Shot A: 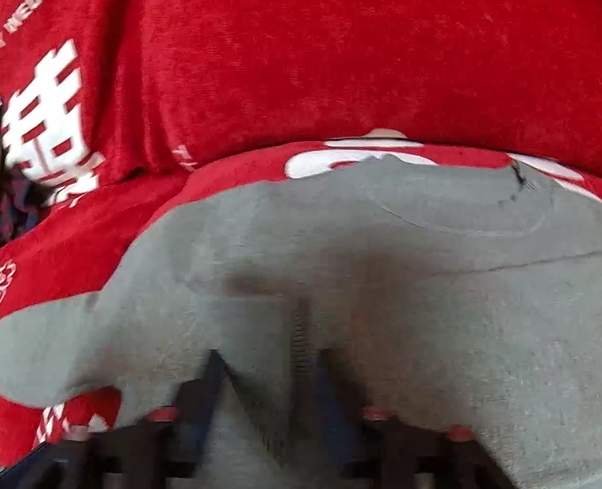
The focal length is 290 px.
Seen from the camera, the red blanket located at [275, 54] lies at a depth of 8 inches.
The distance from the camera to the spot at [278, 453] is 4 inches.
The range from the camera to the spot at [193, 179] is 13 inches.
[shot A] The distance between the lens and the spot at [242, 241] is 8 inches.
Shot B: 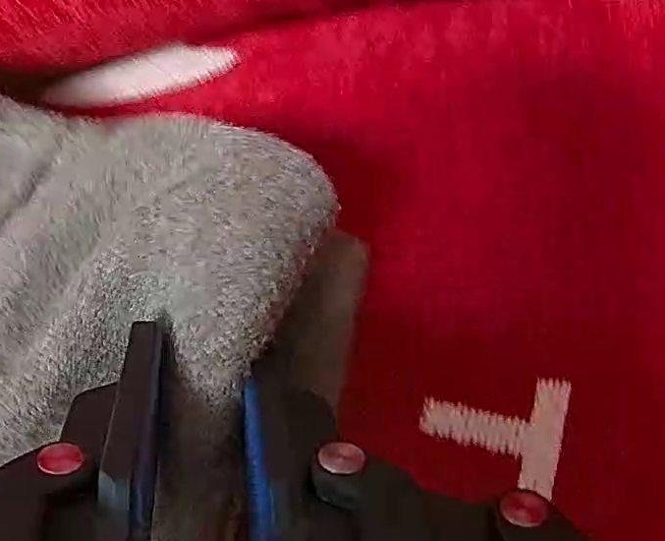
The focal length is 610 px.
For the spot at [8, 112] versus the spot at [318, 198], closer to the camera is the spot at [318, 198].
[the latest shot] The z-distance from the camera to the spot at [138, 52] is 9 inches.
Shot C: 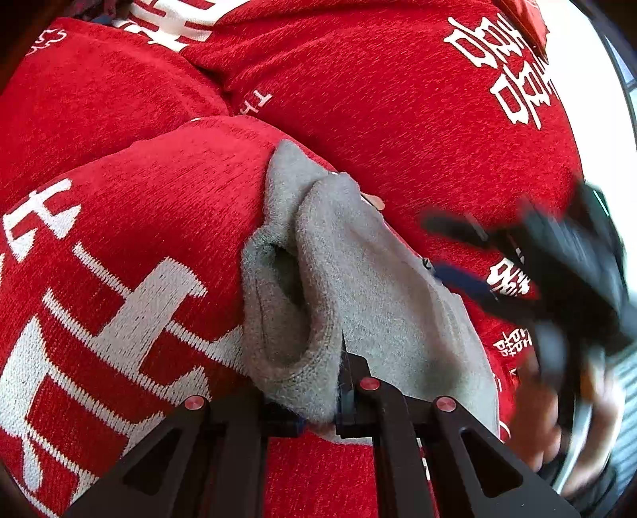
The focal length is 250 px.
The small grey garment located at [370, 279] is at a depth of 7 inches.
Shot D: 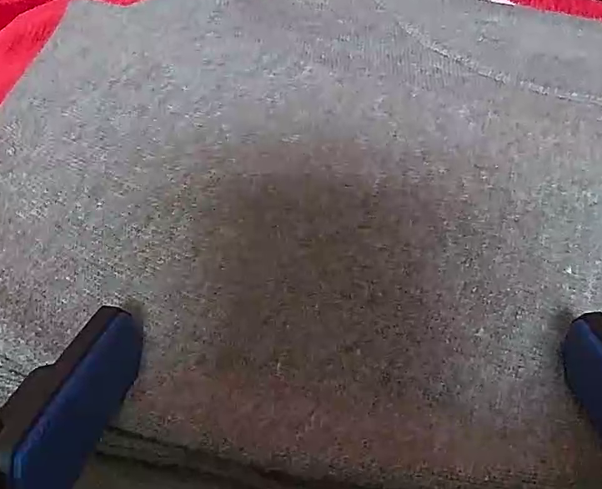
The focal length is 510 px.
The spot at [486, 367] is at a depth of 4 inches.
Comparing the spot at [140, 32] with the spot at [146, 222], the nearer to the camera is the spot at [146, 222].
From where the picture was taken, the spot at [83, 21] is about 8 inches away.
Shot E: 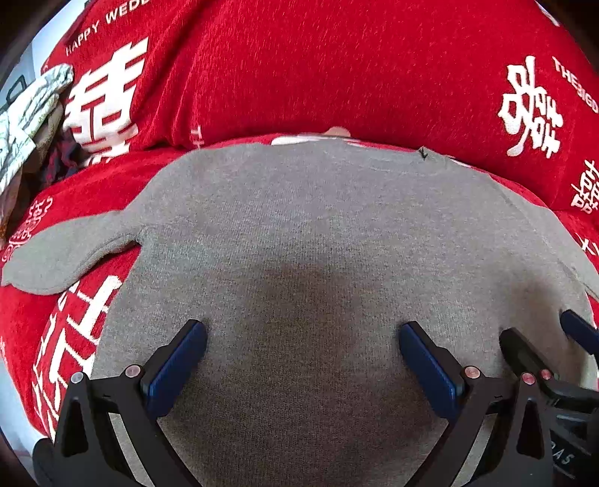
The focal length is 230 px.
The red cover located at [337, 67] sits 9 inches from the camera.
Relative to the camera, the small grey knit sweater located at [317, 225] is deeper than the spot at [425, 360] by 3 inches.
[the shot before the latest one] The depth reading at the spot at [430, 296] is 5 inches.
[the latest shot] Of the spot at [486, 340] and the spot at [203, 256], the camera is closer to the spot at [486, 340].
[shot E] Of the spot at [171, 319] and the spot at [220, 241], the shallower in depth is the spot at [171, 319].
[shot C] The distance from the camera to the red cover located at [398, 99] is 10 inches.
